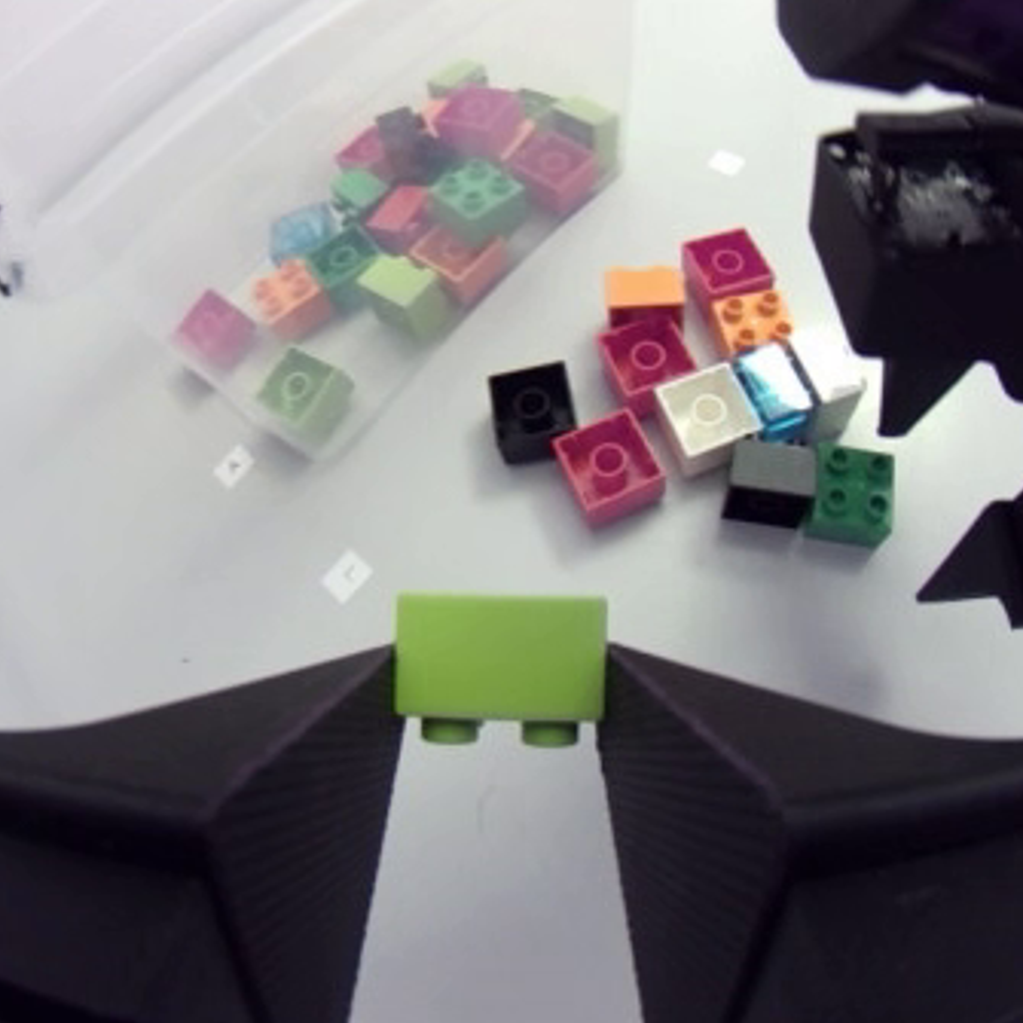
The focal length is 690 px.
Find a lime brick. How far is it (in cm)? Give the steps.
Pixel: (499, 633)
Opposite edges: (498, 718), (501, 596)
Apparent size = sqrt((501 - 498)**2 + (718 - 596)**2) = 122 px
Real size ~ 1.9 cm
Distance = focal length * real size / apparent size = 690 * 1.9 / 122 = 10.7 cm
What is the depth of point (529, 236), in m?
0.311
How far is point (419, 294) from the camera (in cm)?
27.3
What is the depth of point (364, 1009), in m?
0.200
